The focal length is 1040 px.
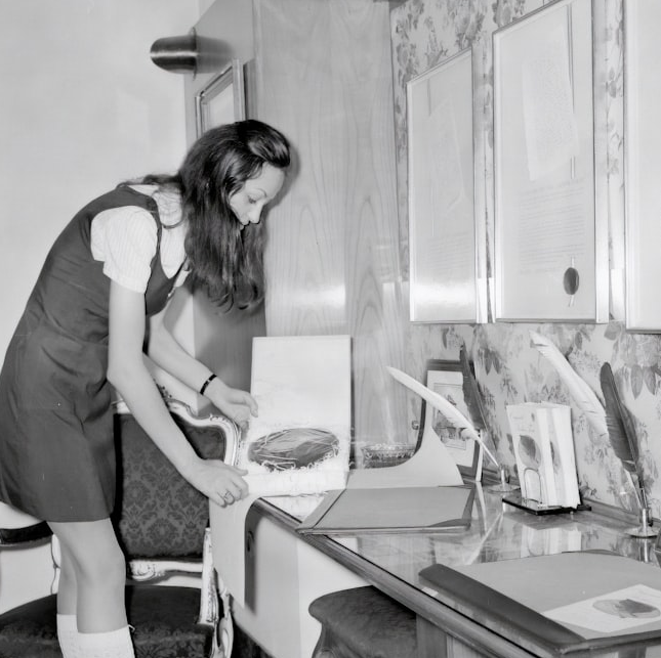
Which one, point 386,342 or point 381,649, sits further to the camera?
point 386,342

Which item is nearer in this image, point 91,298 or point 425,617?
point 425,617

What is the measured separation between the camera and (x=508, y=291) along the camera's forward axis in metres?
2.38

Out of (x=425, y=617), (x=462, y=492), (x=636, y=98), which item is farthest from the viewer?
(x=462, y=492)

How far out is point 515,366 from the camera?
94.0 inches

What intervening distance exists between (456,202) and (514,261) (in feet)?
1.09

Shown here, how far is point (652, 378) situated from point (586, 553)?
399 millimetres

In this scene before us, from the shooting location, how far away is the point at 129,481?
3.23 metres

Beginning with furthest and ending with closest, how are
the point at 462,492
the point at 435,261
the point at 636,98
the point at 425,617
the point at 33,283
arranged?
the point at 33,283 → the point at 435,261 → the point at 462,492 → the point at 636,98 → the point at 425,617

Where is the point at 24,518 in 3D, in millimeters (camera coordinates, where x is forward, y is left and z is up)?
(3848, 1108, -686)

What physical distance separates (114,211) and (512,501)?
3.59 ft

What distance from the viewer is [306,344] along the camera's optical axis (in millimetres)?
2569

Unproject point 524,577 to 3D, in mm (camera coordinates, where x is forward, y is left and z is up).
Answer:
(1486, -277, -356)

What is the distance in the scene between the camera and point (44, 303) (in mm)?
2515

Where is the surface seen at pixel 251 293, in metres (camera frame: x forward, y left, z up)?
(2.63, 0.20, 0.09)

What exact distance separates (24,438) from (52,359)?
7.8 inches

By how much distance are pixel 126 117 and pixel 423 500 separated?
2.36 meters

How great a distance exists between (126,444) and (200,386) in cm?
59

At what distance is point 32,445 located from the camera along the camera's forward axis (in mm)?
2482

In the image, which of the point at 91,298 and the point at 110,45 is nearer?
the point at 91,298

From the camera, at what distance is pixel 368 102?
2.96 metres

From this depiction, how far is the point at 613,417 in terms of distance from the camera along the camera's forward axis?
1875mm

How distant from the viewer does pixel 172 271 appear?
2.42 metres
